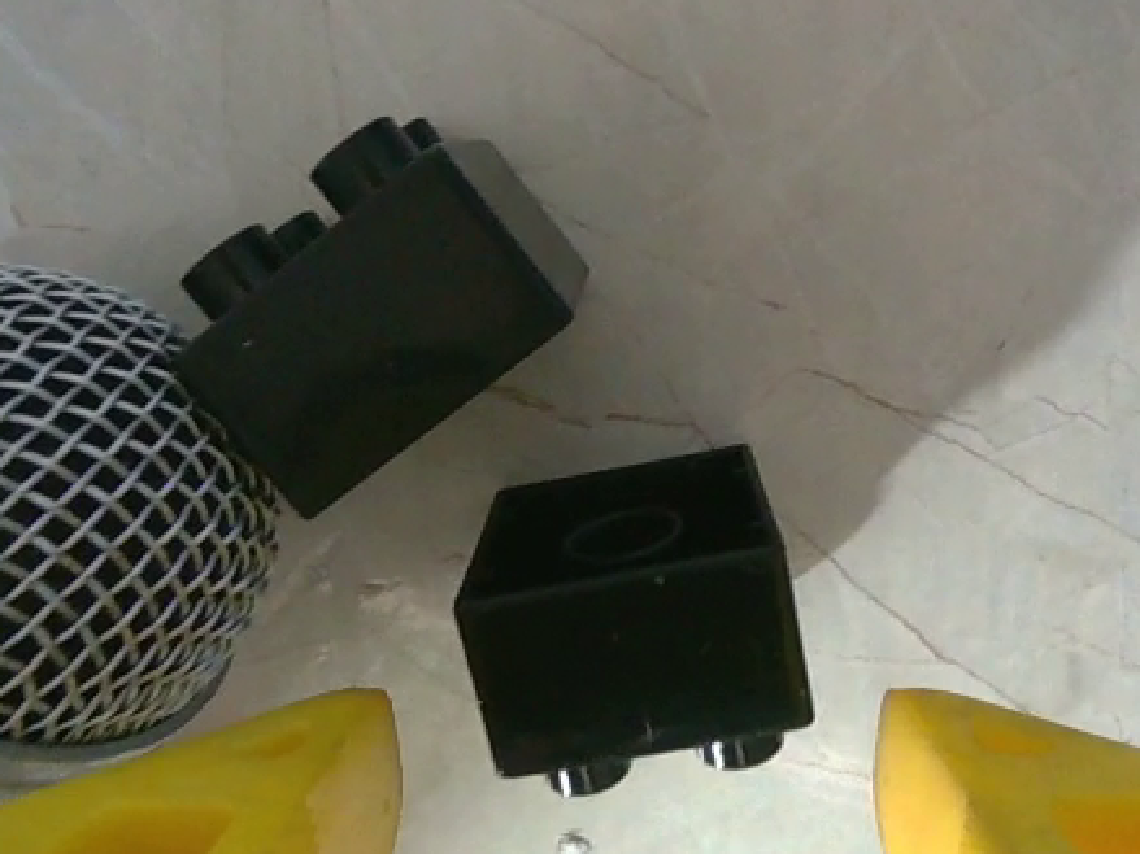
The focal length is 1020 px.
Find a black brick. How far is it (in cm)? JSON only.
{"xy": [629, 606], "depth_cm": 9.3}
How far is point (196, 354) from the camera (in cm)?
8.9
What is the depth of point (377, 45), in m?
0.113
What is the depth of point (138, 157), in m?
0.116
